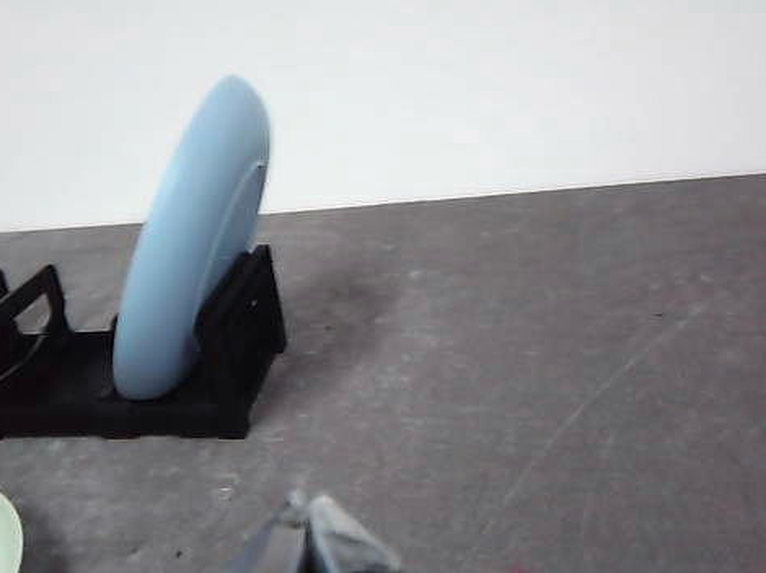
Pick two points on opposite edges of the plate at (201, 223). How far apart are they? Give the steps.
Physical size ~ 18.1 cm
Edges: (128, 398), (256, 93)
Size in the image = sqrt((256 - 128)**2 + (398 - 93)**2) = 331 px
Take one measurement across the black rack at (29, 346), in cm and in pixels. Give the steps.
Physical size ~ 10.8 cm
Edges: (29, 280), (30, 435)
Size in the image = sqrt((30 - 29)**2 + (435 - 280)**2) = 155 px
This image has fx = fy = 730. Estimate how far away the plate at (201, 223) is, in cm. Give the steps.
Depth = focal length * physical size / size in the image = 730 * 18.1 / 331 = 39.9 cm
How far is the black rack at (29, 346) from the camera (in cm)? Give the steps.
Depth = focal length * physical size / size in the image = 730 * 10.8 / 155 = 50.9 cm
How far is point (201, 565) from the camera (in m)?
0.344
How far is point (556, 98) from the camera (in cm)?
69.2
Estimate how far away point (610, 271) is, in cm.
54.8
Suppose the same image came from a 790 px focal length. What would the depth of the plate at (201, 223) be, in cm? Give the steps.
Depth = focal length * physical size / size in the image = 790 * 18.1 / 331 = 43.2 cm
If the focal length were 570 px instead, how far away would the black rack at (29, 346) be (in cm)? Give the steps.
Depth = focal length * physical size / size in the image = 570 * 10.8 / 155 = 39.7 cm
